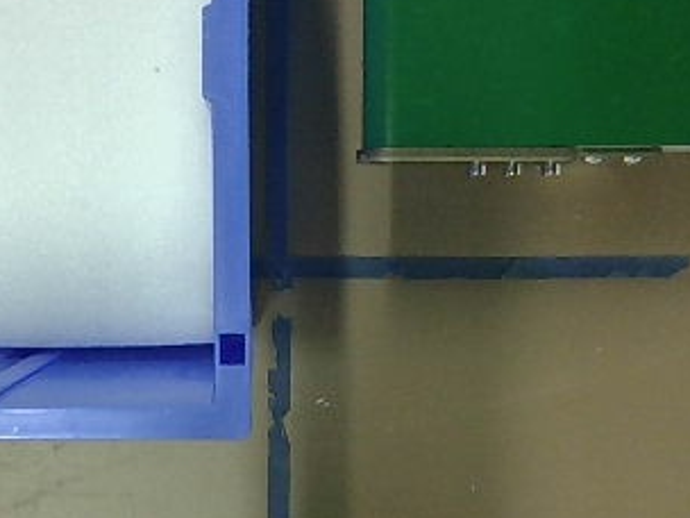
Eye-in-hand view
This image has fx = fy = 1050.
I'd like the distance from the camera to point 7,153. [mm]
About 433 mm.

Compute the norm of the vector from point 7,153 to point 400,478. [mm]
About 225 mm.

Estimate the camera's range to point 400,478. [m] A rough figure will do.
About 0.48 m.

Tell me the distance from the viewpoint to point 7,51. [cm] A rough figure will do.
About 43 cm.

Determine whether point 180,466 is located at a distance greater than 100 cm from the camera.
No.

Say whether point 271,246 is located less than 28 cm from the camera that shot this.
No.

